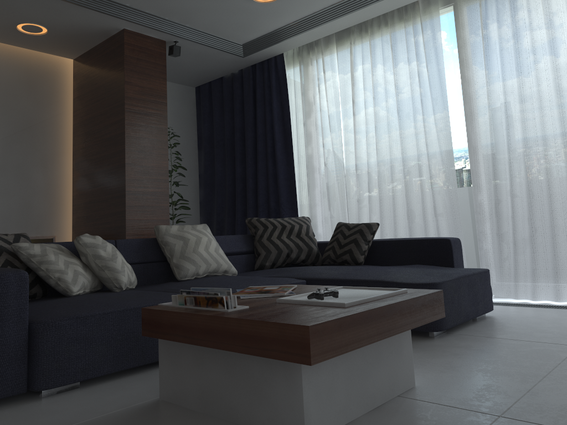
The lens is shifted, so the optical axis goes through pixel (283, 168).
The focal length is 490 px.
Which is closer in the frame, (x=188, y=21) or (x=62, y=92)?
(x=188, y=21)

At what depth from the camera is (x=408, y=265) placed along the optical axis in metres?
3.37

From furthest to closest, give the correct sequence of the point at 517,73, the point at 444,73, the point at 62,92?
the point at 62,92
the point at 444,73
the point at 517,73

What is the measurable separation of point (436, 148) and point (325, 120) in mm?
1233

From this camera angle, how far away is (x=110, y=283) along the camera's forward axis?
267 cm

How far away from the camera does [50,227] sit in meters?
4.93

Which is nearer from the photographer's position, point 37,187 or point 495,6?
point 495,6

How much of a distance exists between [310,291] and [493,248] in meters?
2.32

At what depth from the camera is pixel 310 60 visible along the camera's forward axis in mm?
5252

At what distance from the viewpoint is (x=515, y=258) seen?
3639 mm

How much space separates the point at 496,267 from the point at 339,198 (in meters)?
1.60

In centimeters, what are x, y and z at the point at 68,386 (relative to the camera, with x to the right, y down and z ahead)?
(-87, 88, 198)

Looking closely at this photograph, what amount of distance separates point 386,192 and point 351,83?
3.69ft

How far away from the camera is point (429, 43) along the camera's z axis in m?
4.31

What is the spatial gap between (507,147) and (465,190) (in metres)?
0.53

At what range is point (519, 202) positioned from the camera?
3.68 meters

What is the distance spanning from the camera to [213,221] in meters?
6.03

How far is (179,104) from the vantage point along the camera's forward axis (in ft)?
20.2

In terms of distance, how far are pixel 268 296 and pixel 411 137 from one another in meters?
2.86

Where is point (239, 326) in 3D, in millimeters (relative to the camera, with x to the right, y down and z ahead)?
(-130, 465, 1444)

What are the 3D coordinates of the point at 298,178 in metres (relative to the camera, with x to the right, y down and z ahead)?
(0.16, 0.10, 5.25)

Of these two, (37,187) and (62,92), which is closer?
(37,187)

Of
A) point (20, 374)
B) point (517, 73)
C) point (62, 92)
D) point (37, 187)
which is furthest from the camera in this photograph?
point (62, 92)
